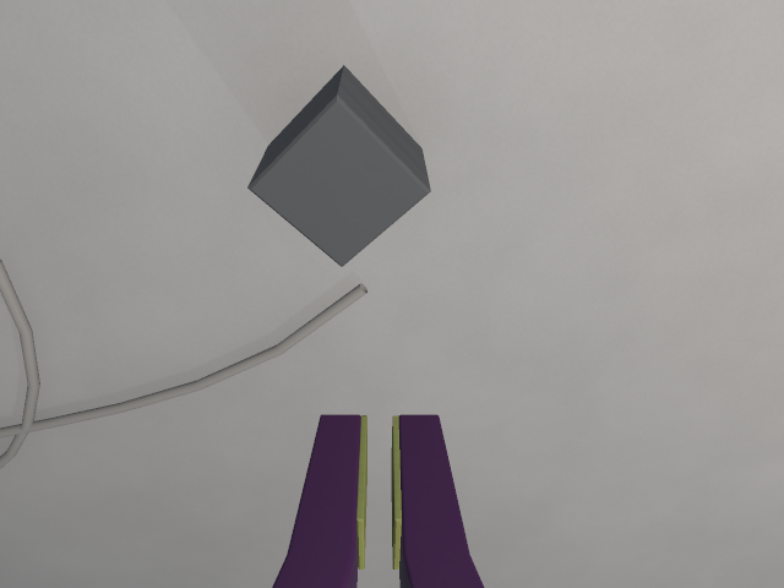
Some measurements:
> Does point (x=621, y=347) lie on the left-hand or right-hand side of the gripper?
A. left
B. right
B
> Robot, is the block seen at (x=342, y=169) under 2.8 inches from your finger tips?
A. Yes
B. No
A
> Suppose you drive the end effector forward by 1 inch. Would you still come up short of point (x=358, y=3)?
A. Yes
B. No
A
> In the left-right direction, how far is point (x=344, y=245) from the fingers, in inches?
Left: 0.3 inches
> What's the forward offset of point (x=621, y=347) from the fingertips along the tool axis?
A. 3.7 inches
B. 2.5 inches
B
